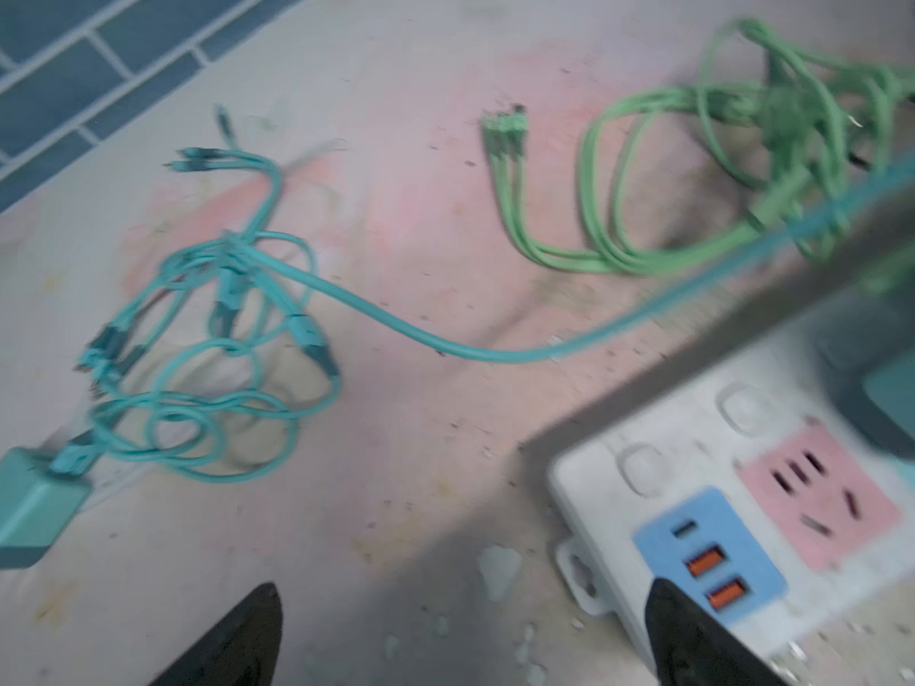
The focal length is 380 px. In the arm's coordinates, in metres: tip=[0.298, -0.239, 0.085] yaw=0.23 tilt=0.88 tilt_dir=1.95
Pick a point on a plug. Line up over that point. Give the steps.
Plug: pixel (8, 522)
Spot straight below the gripper: (488, 577)
Gap right in the image ≈ -0.238 m
Gap up in the image ≈ 0.025 m
Image right, in the arm's axes = (cos(yaw), sin(yaw)) = (cos(0.23), sin(0.23)) = (0.974, 0.228)
Image up, in the arm's axes = (-sin(yaw), cos(yaw)) = (-0.228, 0.974)
Move = gap right × image right + gap up × image up = -0.238 × (0.974, 0.228) + 0.025 × (-0.228, 0.974) = (-0.238, -0.030) m
New position = tip + move = (0.298, -0.239) + (-0.238, -0.030) = (0.060, -0.269) m
Distance to move = √((-0.238)² + (-0.030)²) = 0.240 m
Lined up before the move (within 0.02 m)? 0.240 ≥ 0.02, so no
